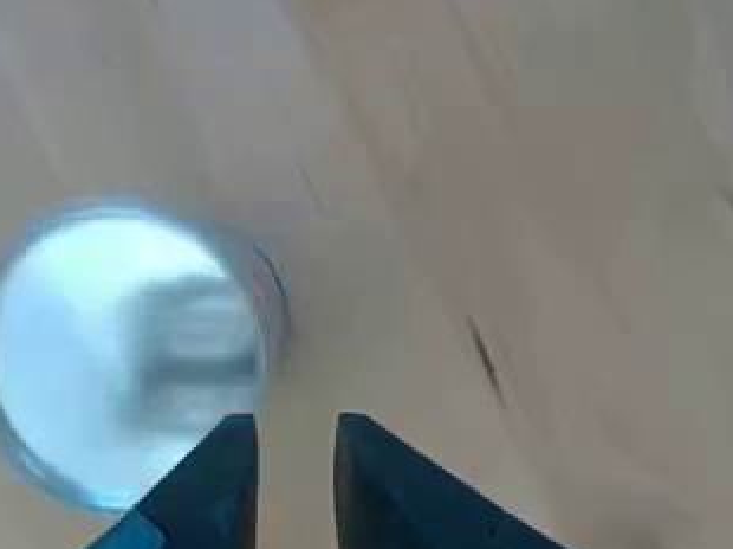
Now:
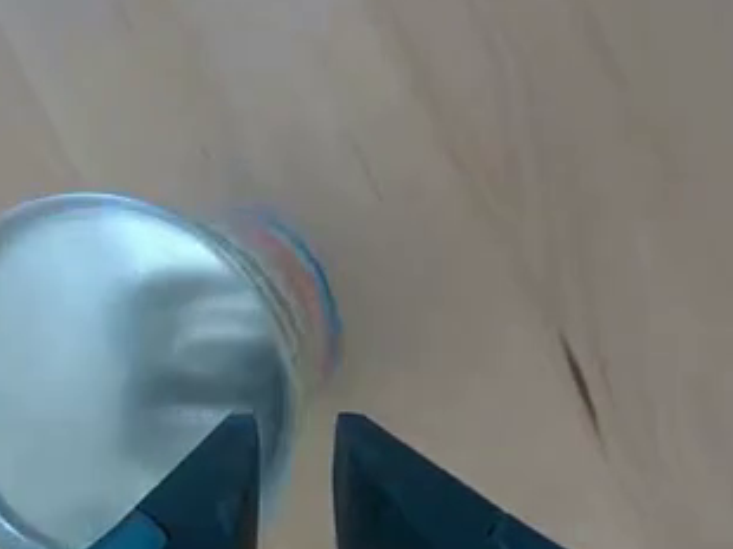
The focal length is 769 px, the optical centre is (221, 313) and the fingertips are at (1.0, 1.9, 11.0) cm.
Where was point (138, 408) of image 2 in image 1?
[143, 392]
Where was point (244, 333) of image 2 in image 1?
[232, 326]
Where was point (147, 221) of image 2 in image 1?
[153, 230]
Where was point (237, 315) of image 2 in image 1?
[226, 311]
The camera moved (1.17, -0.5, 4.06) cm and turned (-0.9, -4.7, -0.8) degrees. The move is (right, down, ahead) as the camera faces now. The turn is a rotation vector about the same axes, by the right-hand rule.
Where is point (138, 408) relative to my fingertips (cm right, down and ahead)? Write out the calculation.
Match in image 1: (143, 392)
Lens distortion: small
With the camera's turn undone = (143, 392) rotated by (0.9, 4.7, 0.8) degrees = (205, 379)
Shift in x = 205 − 138 = 67 px
Pixels from centre = 205 − 221 = -16 px
Depth = (focal length × move right − pixels from centre × move ahead) / shift = (769 × 1.17 − (-16) × 4.06) / 67 = (899.73 − (-64.96)) / 67 = 964.69 / 67 = 14.4 cm
Right of the camera = (x − centre x) × depth / focal length = (138 − 221) × 14.4 / 769 = -1.6 cm
Down from the camera = (y − centre y) × depth / focal length = (408 − 313) × 14.4 / 769 = 1.8 cm
Offset = (right, down, depth) − fingertips = (-1.6, 1.8, 14.4) − (1.0, 1.9, 11.0) = (-2.6, -0.1, 3.4) cm
Between the fingers? no
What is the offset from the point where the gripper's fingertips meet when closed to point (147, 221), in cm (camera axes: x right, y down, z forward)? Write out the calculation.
Match in image 1: (153, 230)
Lens distortion: small
With the camera's turn undone = (153, 230) rotated by (0.9, 4.7, 0.8) degrees = (217, 218)
Shift in x = 217 − 147 = 70 px
Pixels from centre = 217 − 221 = -4 px
Depth = (focal length × move right − pixels from centre × move ahead) / shift = (769 × 1.17 − (-4) × 4.06) / 70 = (899.73 − (-16.24)) / 70 = 915.97 / 70 = 13.1 cm
Right of the camera = (x − centre x) × depth / focal length = (147 − 221) × 13.1 / 769 = -1.3 cm
Down from the camera = (y − centre y) × depth / focal length = (221 − 313) × 13.1 / 769 = -1.6 cm
Offset = (right, down, depth) − fingertips = (-1.3, -1.6, 13.1) − (1.0, 1.9, 11.0) = (-2.3, -3.5, 2.1) cm
Between the fingers? no
